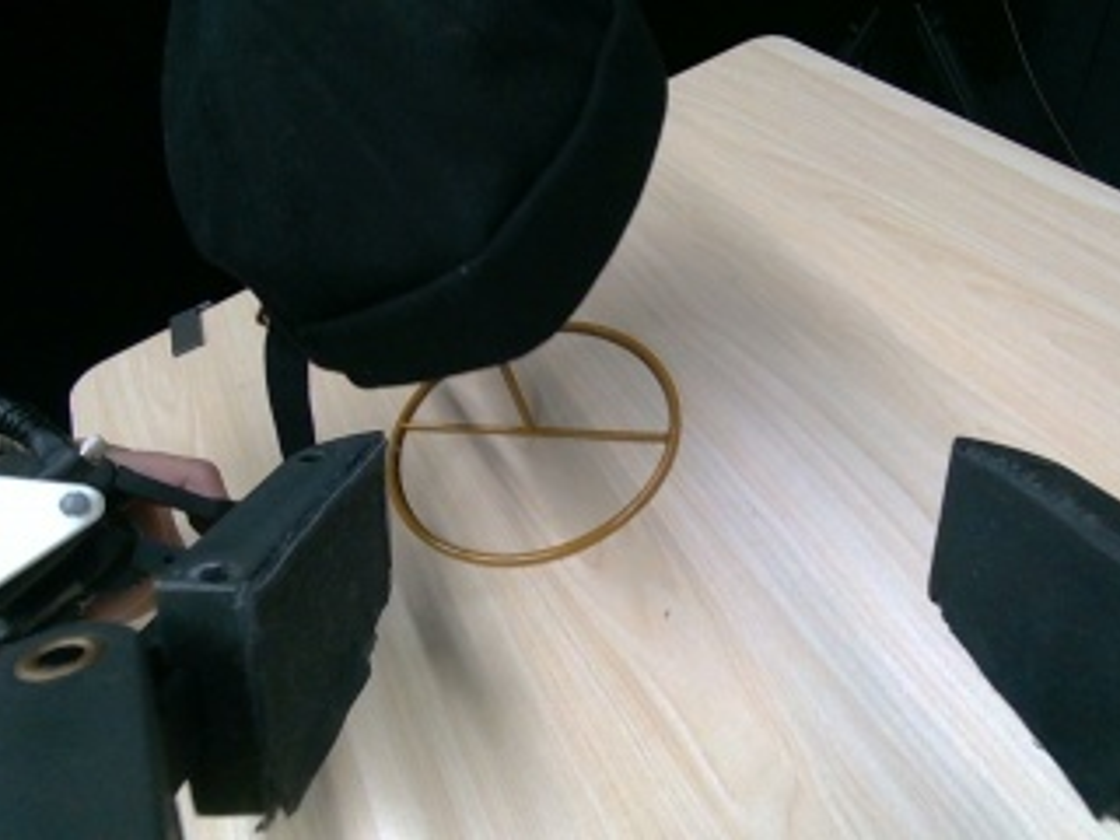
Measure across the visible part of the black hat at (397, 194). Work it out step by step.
True size ≈ 14.3 cm
Edges: (176, 194), (638, 194)
Size in the image = 638 - 176 = 462 px
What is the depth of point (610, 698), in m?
0.310
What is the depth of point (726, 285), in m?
0.449
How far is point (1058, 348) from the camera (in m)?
0.369
